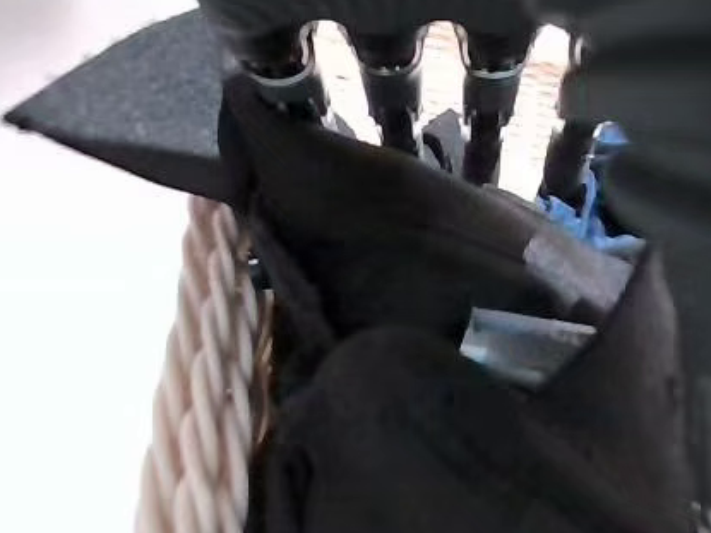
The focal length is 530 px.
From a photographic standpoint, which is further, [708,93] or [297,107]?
[297,107]

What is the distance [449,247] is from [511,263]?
1.8 cm

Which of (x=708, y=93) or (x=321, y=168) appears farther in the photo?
(x=321, y=168)

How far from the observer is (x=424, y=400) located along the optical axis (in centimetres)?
11.7

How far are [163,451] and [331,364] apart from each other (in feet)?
0.134

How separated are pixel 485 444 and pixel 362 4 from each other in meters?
0.085

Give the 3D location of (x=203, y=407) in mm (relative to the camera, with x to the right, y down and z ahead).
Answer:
(-33, 31, 119)

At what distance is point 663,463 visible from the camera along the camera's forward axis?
109 millimetres

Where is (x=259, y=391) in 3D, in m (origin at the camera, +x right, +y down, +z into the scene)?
(-0.023, 0.030, 0.128)

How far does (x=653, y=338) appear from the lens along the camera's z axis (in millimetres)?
123

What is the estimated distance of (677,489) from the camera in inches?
4.14

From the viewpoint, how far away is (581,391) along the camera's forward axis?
123 millimetres

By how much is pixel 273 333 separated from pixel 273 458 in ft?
0.107

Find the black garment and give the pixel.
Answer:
(502, 496)

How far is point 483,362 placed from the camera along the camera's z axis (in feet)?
0.428

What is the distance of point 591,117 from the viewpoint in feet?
0.209

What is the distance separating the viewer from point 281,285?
5.60 inches

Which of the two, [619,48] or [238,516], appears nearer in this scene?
[619,48]
